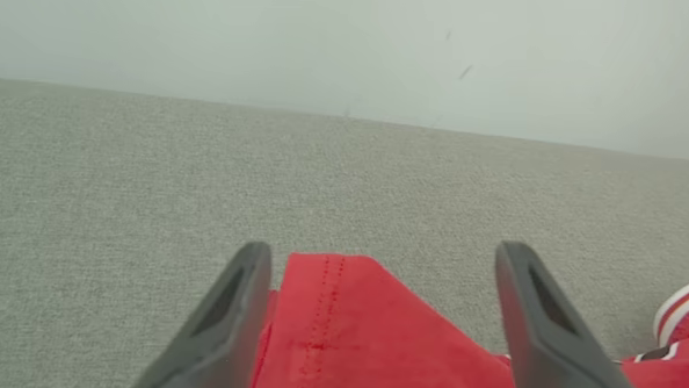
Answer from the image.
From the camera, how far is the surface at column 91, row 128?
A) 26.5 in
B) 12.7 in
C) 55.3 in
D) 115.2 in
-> B
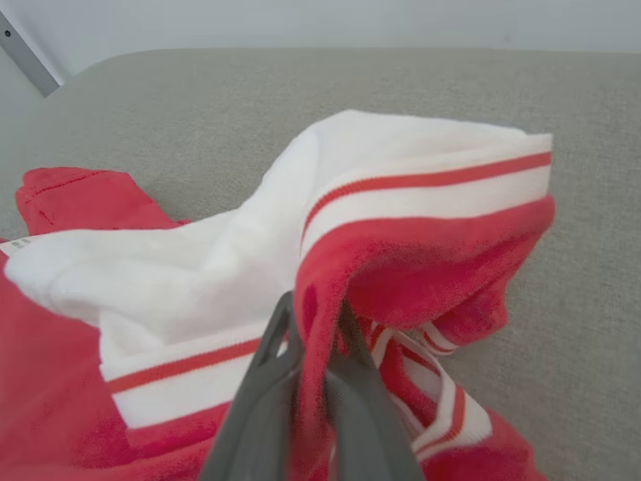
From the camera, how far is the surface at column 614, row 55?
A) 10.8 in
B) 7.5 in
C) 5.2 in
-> A
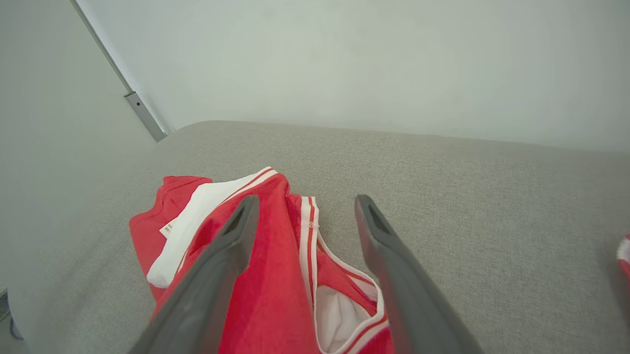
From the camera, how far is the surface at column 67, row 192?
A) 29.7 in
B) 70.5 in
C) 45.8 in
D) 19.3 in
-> A
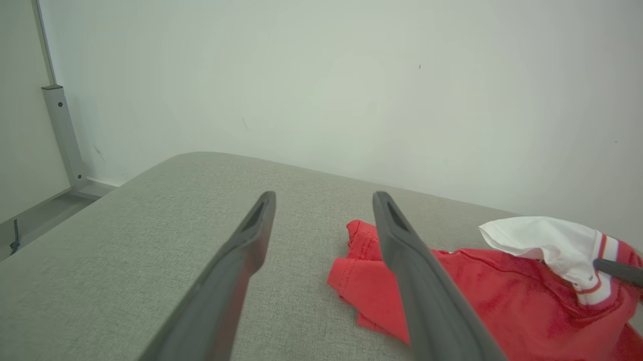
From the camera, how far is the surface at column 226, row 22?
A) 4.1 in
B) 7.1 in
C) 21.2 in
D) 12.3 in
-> C
